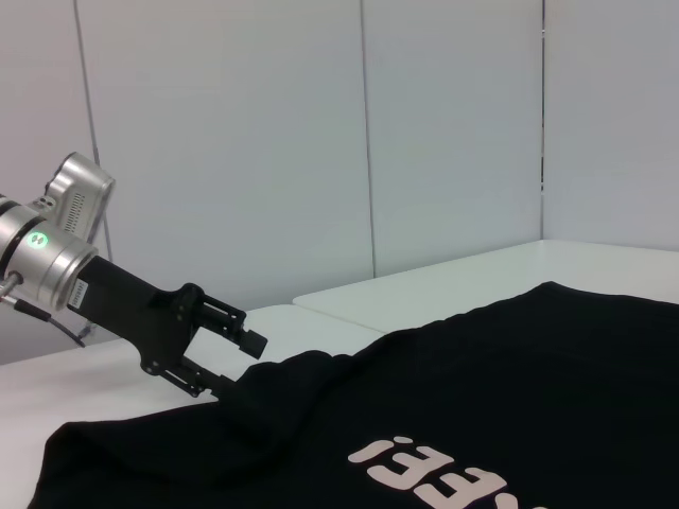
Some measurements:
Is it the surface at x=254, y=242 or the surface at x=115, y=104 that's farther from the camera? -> surface at x=254, y=242
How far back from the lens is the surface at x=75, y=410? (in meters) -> 0.571
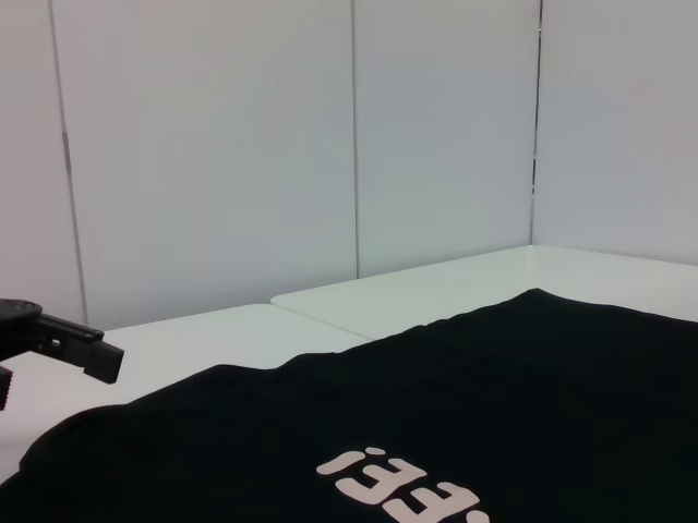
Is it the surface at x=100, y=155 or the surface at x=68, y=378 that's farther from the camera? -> surface at x=100, y=155
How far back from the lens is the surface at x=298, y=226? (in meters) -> 0.982
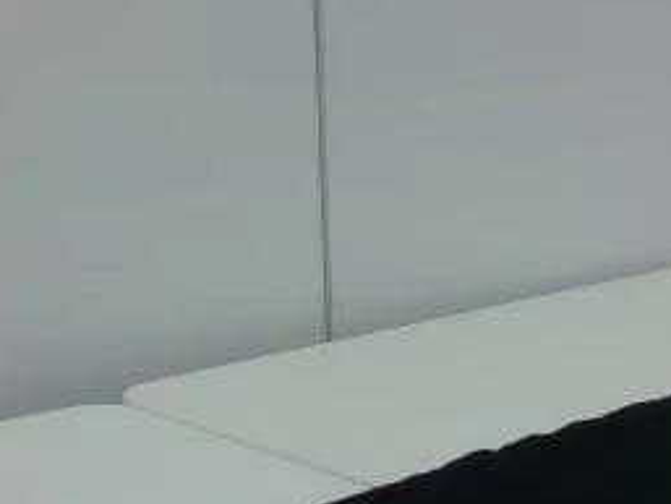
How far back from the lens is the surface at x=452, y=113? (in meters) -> 1.090
